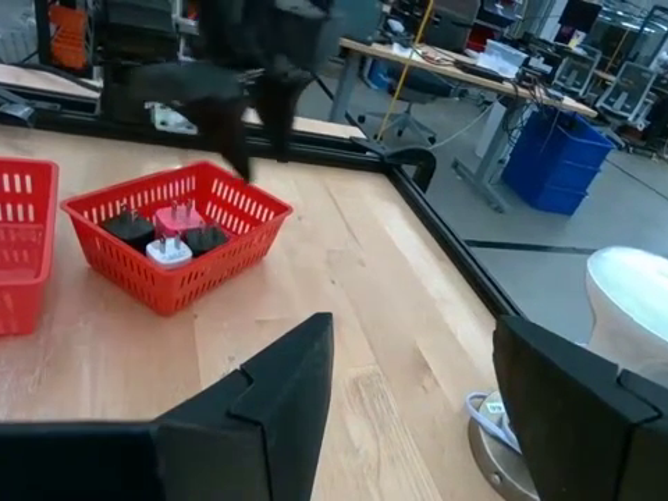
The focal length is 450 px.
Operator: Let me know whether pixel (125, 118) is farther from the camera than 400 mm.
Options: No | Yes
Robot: Yes
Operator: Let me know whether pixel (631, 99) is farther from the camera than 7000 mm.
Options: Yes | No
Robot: No
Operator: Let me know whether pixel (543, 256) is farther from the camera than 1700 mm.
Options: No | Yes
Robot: Yes
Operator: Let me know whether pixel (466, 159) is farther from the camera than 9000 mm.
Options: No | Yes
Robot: No
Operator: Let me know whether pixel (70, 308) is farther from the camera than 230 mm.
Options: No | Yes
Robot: Yes
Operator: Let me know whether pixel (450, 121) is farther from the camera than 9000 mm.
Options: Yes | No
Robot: No
